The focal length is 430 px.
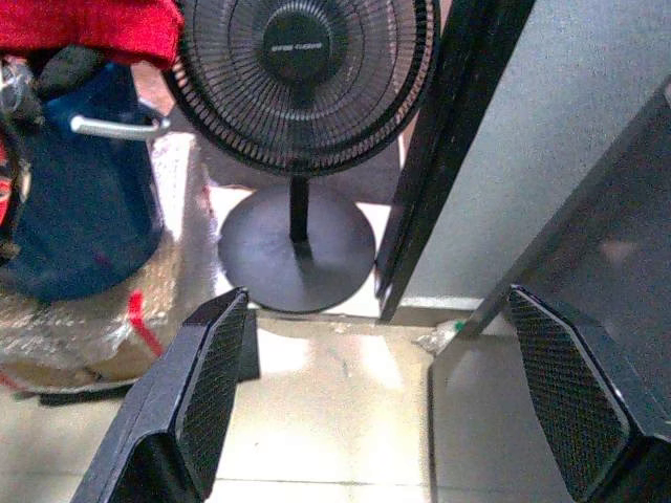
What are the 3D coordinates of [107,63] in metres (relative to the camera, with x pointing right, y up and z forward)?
(-0.192, 0.153, 0.354)

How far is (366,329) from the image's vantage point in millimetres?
861

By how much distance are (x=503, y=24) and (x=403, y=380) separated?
625mm

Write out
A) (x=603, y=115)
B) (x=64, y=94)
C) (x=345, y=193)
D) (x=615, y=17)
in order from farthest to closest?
1. (x=345, y=193)
2. (x=603, y=115)
3. (x=615, y=17)
4. (x=64, y=94)

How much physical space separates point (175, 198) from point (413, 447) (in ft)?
1.900

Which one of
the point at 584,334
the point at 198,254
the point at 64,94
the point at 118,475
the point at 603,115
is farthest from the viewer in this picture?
the point at 198,254

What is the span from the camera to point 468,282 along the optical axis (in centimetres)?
74.7

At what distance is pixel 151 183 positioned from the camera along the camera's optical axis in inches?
19.39

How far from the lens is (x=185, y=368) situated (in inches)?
3.04

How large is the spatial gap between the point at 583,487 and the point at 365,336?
78.3cm

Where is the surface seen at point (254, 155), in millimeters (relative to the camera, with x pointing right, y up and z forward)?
(-112, 123, 579)

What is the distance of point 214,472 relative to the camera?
83 mm

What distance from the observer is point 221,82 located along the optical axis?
20.46 inches

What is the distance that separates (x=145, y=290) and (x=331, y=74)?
0.352 meters

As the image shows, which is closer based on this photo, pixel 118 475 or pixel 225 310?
pixel 118 475

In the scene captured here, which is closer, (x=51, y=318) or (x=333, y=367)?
(x=51, y=318)

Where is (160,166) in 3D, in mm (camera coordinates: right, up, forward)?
(-258, 117, 623)

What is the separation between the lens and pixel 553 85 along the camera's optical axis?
456mm

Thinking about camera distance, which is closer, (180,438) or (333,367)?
(180,438)

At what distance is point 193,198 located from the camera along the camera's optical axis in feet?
2.162

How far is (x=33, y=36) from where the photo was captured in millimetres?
304

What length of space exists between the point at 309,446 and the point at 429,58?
0.634m

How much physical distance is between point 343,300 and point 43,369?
49.3 centimetres
